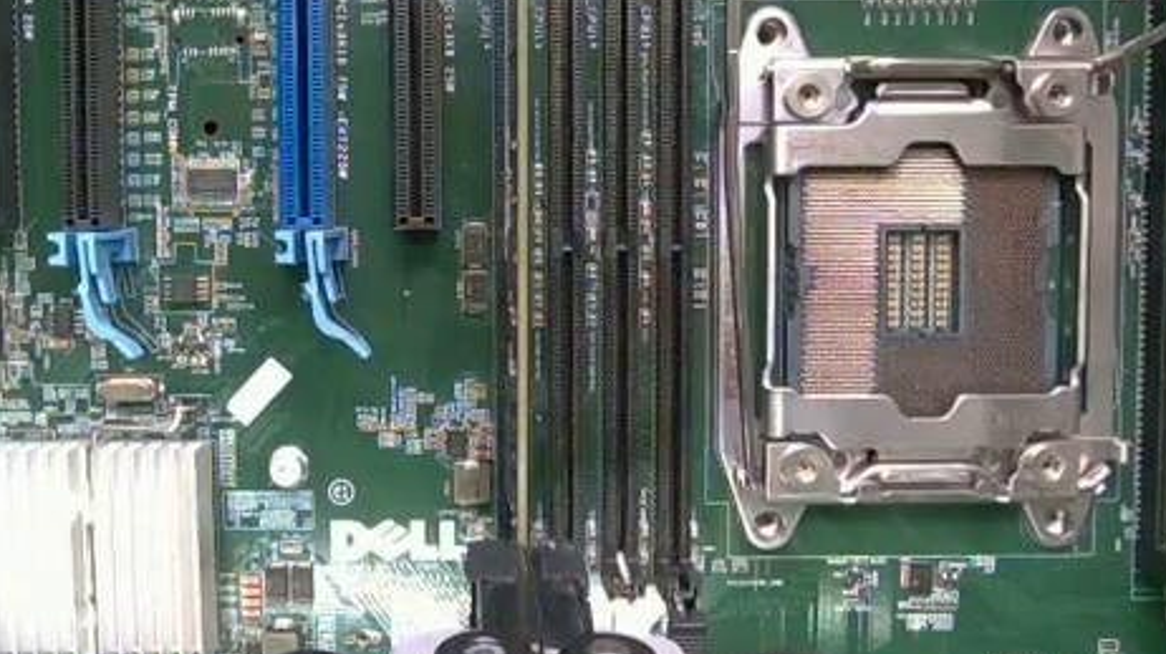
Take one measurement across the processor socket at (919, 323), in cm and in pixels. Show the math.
Real size ≈ 8.3 cm
Edges: (919, 59), (919, 501)
Apparent size = 501 − 59 = 442 px
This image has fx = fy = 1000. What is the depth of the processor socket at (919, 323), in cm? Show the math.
Depth = focal length × real size / apparent size = 1000 × 8.3 / 442 = 18.8 cm
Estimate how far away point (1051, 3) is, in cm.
18.8
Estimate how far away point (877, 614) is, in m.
0.192
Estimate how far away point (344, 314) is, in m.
0.191
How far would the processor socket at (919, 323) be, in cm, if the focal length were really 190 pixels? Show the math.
Depth = focal length × real size / apparent size = 190 × 8.3 / 442 = 3.6 cm
